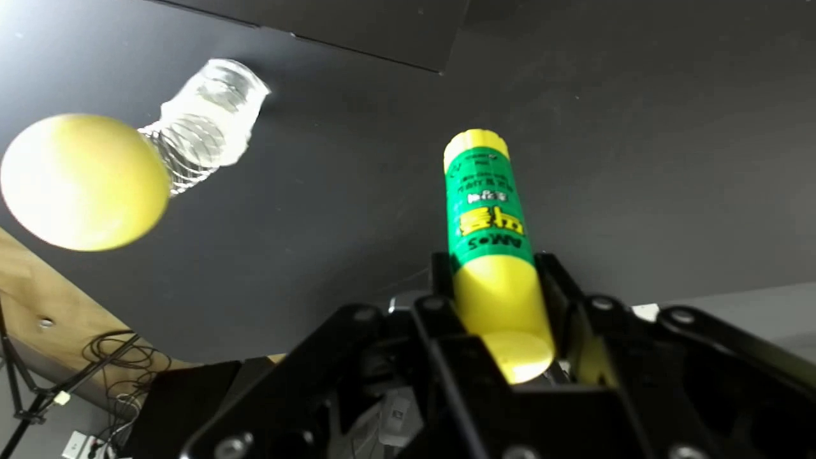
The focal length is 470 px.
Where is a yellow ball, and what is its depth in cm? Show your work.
Location: (83, 173)
Edges: (85, 115), (85, 250)
Apparent size = 250 - 115 = 135 px
Physical size: about 6.9 cm
Depth = focal length * physical size / apparent size = 470 * 6.9 / 135 = 24.0 cm
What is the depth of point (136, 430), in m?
2.022
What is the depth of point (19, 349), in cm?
217.8
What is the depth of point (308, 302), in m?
0.581
